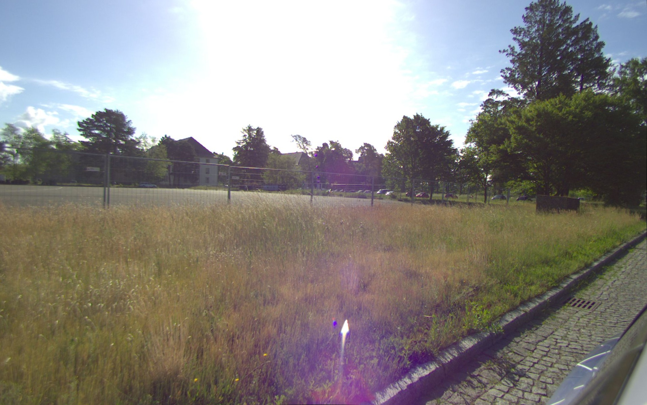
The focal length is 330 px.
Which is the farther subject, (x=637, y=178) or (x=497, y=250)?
(x=637, y=178)

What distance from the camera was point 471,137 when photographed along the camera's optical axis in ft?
131

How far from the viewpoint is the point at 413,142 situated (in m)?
48.2

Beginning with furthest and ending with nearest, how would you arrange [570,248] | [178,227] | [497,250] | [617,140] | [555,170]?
1. [555,170]
2. [617,140]
3. [570,248]
4. [497,250]
5. [178,227]

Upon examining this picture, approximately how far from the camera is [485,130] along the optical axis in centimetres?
3874

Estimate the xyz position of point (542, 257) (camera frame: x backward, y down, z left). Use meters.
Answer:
(-6.73, 1.14, -4.50)

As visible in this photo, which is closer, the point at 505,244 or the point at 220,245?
the point at 220,245

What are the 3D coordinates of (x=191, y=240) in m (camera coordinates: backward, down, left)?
(-5.52, 0.66, 2.10)

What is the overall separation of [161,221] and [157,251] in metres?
1.04

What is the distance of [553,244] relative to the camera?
8183mm

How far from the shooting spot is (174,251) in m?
4.95

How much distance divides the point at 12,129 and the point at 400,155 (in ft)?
282

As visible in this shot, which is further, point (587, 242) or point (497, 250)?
point (587, 242)

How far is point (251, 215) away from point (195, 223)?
1.24 metres

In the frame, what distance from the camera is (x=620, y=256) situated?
9.18 m

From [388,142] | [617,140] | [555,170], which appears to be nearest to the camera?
[617,140]

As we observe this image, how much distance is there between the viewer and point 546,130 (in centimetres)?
3215

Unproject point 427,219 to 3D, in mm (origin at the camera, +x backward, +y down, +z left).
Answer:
(-9542, 571, -3095)

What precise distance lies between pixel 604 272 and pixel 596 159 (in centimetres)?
2760

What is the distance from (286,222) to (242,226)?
105cm

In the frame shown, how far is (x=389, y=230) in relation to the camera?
307 inches

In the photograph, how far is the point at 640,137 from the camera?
28.2 metres

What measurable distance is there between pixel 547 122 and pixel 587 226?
2376cm
